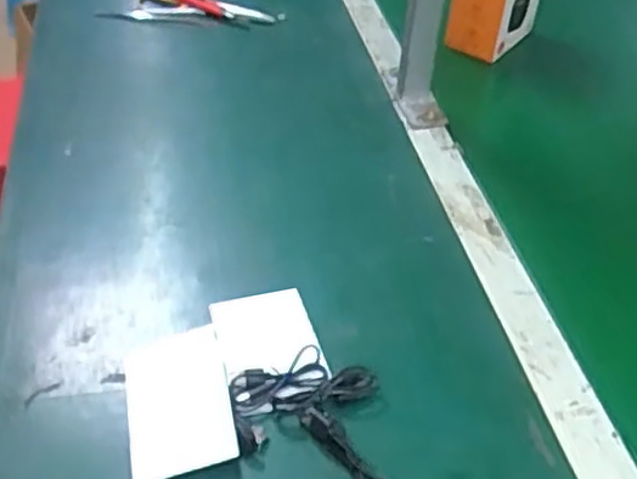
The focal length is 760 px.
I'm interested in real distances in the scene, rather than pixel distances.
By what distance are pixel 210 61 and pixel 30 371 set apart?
41.6cm

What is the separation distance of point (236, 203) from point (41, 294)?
0.604 ft

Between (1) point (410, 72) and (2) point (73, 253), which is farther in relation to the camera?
(1) point (410, 72)

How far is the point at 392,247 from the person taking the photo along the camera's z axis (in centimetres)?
64.1

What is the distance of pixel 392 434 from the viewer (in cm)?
52.3

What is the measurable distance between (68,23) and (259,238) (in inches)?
16.44

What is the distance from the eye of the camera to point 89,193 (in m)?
0.665

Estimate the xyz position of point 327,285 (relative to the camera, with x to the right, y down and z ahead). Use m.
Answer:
(0.006, 0.035, 0.608)

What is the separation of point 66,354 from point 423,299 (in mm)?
269

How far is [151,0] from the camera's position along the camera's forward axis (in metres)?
0.897

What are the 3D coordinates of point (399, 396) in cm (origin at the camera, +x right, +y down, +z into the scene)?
(5.3, 10.5, 54.3)

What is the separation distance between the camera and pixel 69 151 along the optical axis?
0.693m

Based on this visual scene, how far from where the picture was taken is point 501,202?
1017mm

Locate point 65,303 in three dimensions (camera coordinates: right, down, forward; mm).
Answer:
(-195, 50, 577)

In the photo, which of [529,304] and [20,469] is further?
[529,304]

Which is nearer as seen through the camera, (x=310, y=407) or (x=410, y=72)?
(x=310, y=407)

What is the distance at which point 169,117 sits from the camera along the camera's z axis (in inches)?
29.23

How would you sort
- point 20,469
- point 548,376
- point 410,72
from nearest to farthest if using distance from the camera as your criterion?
point 20,469 → point 548,376 → point 410,72

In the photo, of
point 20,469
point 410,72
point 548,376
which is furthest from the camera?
point 410,72

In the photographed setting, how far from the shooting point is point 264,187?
68.6 cm

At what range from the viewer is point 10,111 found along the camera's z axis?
3.825 ft

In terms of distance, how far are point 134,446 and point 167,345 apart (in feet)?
0.258

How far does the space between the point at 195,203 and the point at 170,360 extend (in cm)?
17.2
